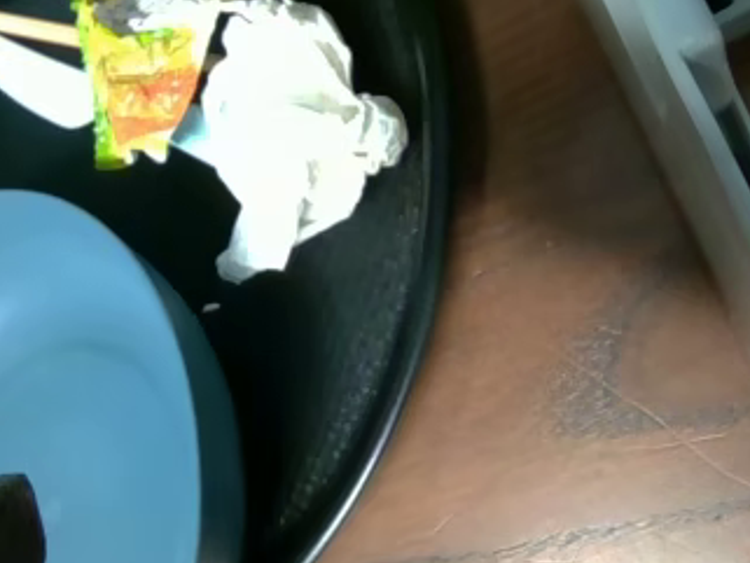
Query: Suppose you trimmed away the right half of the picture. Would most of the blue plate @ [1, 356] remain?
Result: yes
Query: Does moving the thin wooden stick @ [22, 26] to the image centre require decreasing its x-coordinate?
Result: no
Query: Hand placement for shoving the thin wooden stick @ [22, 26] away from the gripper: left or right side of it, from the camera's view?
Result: right
